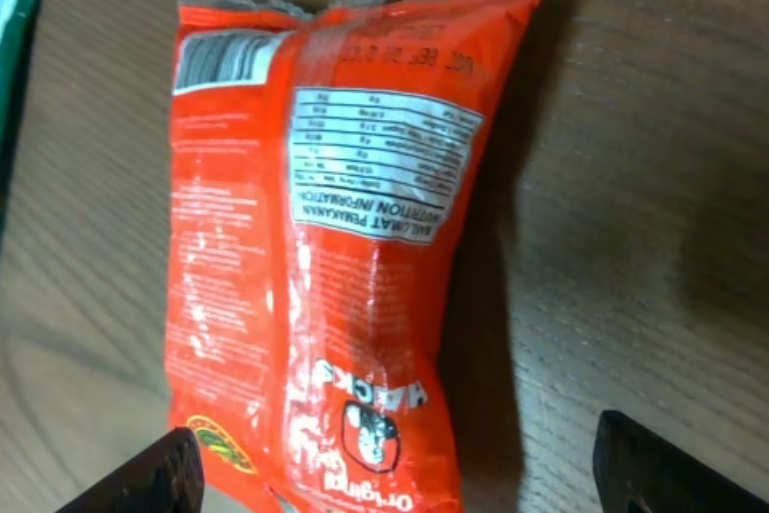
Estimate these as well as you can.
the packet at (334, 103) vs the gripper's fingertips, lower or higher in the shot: higher
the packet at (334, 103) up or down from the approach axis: up
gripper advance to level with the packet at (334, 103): 4.7 cm
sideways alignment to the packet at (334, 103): left 1.1 cm
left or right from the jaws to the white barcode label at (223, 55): left
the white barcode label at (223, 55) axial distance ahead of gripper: 7.2 cm
